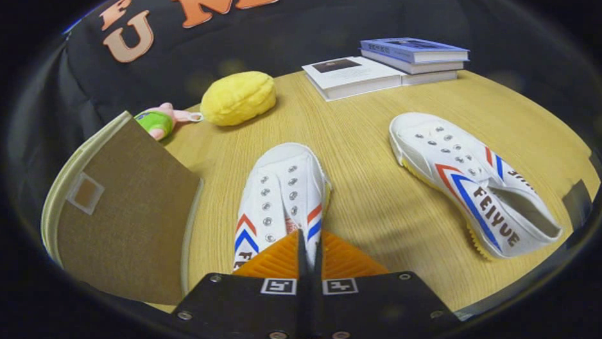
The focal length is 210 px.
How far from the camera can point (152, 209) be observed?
179 mm

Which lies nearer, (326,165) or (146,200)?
(146,200)

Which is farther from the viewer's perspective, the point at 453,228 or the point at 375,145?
the point at 375,145

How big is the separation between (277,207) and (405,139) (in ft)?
0.463

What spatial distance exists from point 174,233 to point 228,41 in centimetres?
76.0

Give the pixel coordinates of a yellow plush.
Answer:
[238, 97]

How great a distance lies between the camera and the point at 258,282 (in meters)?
0.074

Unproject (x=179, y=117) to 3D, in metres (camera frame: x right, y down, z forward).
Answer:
(-0.347, -0.164, 0.508)

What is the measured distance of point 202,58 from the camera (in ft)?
2.107

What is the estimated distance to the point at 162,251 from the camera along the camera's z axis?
0.168 m

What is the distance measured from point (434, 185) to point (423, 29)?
91.1 centimetres

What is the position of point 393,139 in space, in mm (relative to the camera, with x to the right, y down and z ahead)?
(99, -37, 207)

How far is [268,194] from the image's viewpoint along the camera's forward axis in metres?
0.171

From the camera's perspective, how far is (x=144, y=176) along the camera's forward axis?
180 millimetres

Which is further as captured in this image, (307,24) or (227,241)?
(307,24)

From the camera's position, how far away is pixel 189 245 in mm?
210

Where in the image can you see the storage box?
[119, 213]

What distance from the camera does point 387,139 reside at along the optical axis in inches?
9.96

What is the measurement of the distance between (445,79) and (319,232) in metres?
0.457
